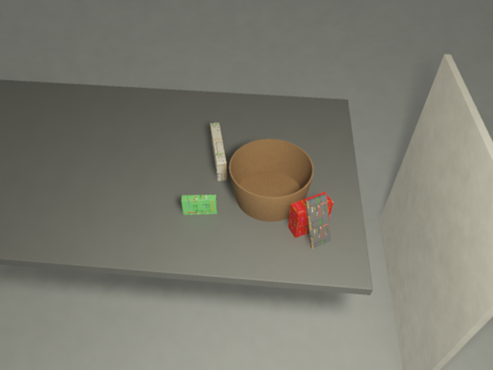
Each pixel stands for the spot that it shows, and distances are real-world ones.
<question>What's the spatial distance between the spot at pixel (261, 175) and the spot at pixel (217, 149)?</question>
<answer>0.14 m</answer>
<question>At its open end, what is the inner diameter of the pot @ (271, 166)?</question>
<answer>0.21 m</answer>
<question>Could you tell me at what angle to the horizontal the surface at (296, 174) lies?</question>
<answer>79 degrees</answer>
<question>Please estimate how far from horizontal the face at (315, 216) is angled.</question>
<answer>66 degrees</answer>
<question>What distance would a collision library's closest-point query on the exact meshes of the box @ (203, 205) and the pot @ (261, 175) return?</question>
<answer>0.05 m</answer>
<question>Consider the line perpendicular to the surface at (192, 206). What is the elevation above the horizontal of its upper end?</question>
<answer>0 degrees</answer>
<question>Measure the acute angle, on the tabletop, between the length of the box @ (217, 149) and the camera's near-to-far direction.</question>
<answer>9 degrees</answer>
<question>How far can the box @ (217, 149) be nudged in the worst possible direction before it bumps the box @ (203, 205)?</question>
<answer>0.10 m</answer>
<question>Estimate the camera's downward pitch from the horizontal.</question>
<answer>47 degrees</answer>
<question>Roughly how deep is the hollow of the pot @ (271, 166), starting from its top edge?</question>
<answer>0.10 m</answer>
